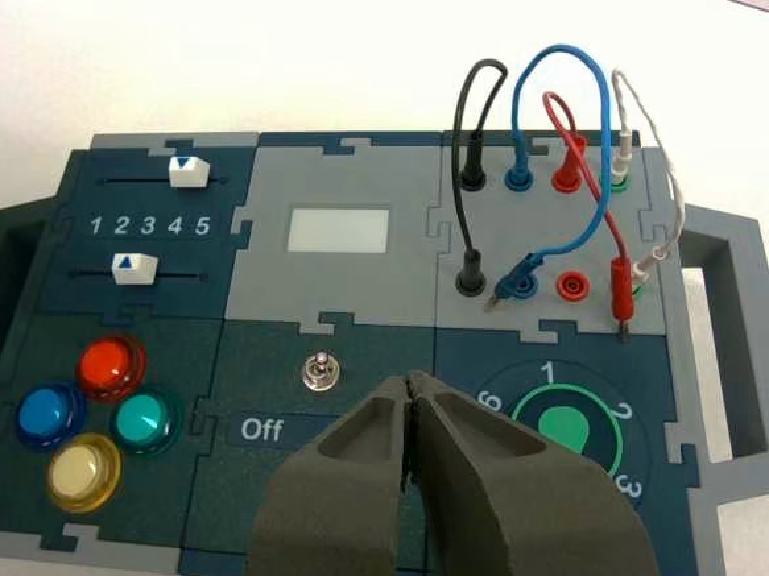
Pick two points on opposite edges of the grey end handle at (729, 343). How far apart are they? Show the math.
Physical span ≈ 12.5 cm
Endpoints: (701, 208), (761, 493)
Apparent span = sqrt((761 - 701)^2 + (493 - 208)^2) = 291 px
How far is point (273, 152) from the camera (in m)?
0.300
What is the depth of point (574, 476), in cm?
8.2
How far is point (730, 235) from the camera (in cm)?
25.4
